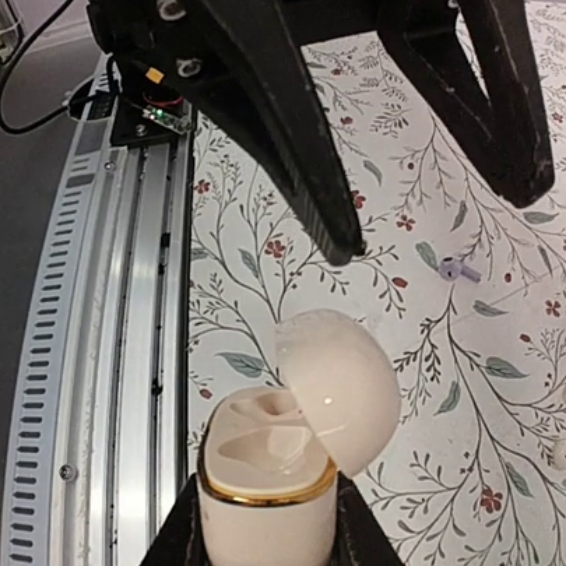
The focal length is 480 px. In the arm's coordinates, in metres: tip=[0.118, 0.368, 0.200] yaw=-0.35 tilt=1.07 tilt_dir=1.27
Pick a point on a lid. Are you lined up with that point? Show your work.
Lid: at (337, 372)
Spot straight below the gripper: (268, 490)
Offset right in the picture ≈ 0.015 m
Offset up in the picture ≈ 0.013 m
Picture right, in the arm's axes = (cos(yaw), sin(yaw)) = (cos(-0.35), sin(-0.35)) = (0.939, -0.343)
Picture up, in the arm's axes = (-sin(yaw), cos(yaw)) = (0.343, 0.939)
Move = offset right × picture right + offset up × picture up = 0.015 × (0.939, -0.343) + 0.013 × (0.343, 0.939) = (0.019, 0.007) m
Goal = tip + move = (0.118, 0.368) + (0.019, 0.007) = (0.137, 0.375) m
Distance to move = √(0.019² + 0.007²) = 0.02025 m
Lined up (within 0.02 m)? 0.02025 ≥ 0.02, so no
